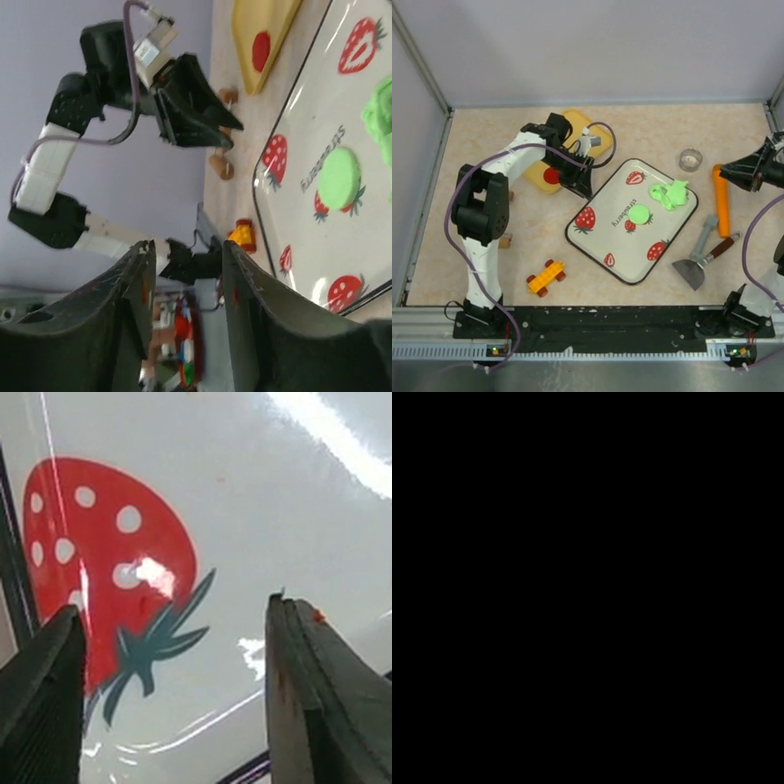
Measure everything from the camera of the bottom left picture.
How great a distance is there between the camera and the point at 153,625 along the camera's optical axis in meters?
0.243

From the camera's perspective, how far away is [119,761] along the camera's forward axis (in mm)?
258

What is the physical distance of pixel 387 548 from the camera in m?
0.293

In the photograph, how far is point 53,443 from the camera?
19.7cm

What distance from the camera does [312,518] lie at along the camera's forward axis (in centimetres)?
26.4

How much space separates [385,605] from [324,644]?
18.7 centimetres

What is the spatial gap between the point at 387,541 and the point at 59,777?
8.13 inches

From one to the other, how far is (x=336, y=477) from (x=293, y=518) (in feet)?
0.065

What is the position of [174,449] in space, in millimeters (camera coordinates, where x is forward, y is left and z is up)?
(220, 6, 37)

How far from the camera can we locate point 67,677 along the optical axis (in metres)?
0.117

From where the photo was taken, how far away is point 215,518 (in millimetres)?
239

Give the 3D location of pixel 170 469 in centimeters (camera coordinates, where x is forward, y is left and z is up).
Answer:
(22.2, 0.7, 3.2)

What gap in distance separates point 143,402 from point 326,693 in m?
0.120

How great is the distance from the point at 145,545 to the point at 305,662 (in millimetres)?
114

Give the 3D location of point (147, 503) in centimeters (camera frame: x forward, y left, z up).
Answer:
(22.2, 1.3, 2.2)

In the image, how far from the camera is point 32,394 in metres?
0.188

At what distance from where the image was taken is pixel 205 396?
0.218 m
